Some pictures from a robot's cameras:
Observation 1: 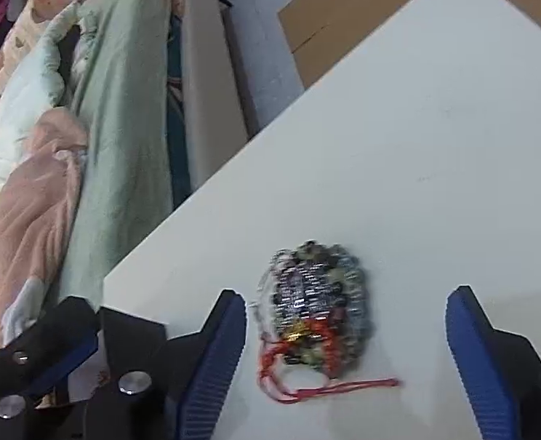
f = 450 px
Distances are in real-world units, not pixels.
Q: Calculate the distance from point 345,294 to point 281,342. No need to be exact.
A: 5 centimeters.
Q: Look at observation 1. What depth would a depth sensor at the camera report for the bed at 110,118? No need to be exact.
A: 68 centimeters.
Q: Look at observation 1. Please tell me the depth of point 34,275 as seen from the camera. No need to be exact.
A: 54 centimeters.
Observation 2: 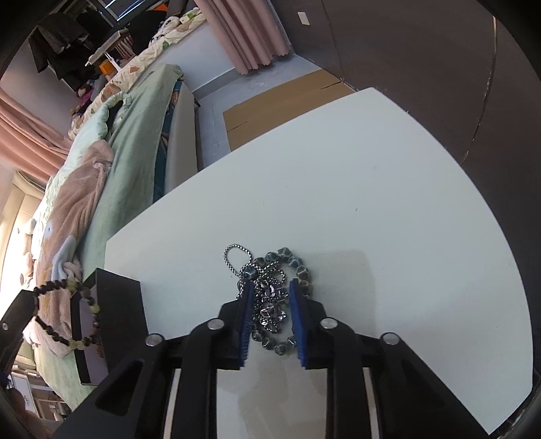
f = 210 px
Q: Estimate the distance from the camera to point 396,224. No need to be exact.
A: 13 centimeters.
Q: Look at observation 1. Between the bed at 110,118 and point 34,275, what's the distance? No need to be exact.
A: 28 centimeters.
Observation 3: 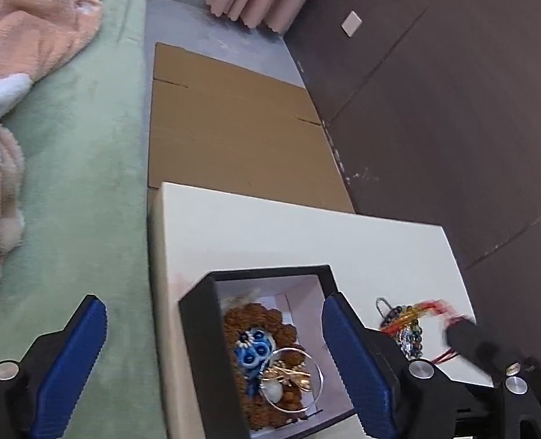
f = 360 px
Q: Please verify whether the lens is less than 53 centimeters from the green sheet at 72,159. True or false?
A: True.
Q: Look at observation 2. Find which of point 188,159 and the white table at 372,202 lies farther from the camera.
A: Point 188,159.
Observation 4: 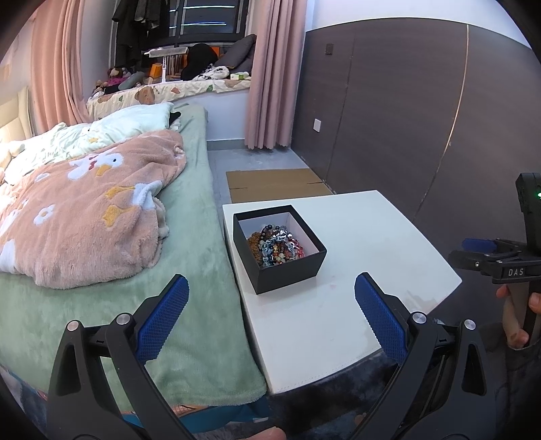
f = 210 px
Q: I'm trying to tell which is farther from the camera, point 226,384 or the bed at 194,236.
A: The bed at 194,236.
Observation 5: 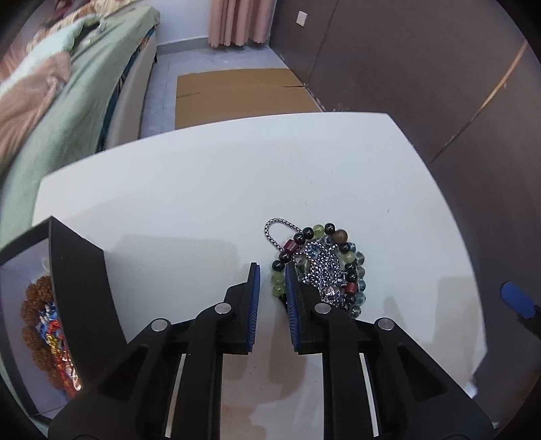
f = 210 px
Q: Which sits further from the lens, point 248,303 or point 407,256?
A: Point 407,256.
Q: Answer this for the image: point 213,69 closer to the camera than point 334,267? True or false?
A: False.
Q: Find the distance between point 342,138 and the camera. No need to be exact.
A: 19 centimeters.
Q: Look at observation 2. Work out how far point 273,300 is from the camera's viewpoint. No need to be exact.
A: 14 centimeters.
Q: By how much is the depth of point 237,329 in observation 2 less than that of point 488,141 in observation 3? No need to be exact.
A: 73 centimeters.
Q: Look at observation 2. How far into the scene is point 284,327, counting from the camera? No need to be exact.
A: 13 centimeters.
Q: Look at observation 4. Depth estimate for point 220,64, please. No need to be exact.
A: 161 centimeters.
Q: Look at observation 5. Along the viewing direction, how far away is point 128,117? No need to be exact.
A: 46 centimeters.
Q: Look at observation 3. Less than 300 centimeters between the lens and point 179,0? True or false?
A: True.
